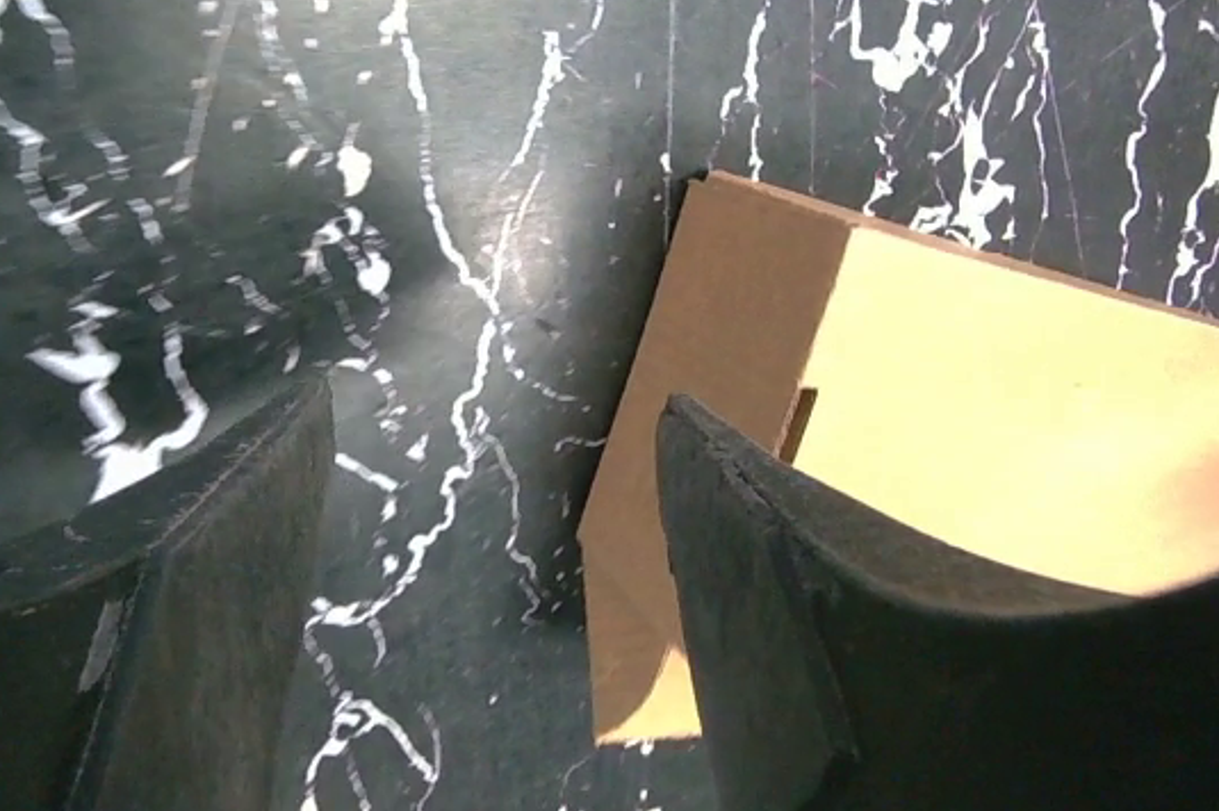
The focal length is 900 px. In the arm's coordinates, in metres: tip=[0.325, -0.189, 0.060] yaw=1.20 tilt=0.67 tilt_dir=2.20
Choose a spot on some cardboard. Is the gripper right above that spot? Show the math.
Cardboard: at (1046, 420)
Going straight down, the gripper lands at: (411, 325)
Error right in the picture ≈ 0.125 m
Error up in the picture ≈ -0.021 m
Picture right, in the arm's axes = (cos(yaw), sin(yaw)) = (cos(1.20), sin(1.20)) = (0.362, 0.932)
Picture up, in the arm's axes = (-sin(yaw), cos(yaw)) = (-0.932, 0.362)
Move = error right × picture right + error up × picture up = 0.125 × (0.362, 0.932) + (-0.021) × (-0.932, 0.362) = (0.065, 0.109) m
Target = tip + move = (0.325, -0.189) + (0.065, 0.109) = (0.390, -0.080) m
Distance to move = √(0.065² + 0.109²) = 0.127 m
Lined up (within 0.02 m)? 0.127 ≥ 0.02, so no
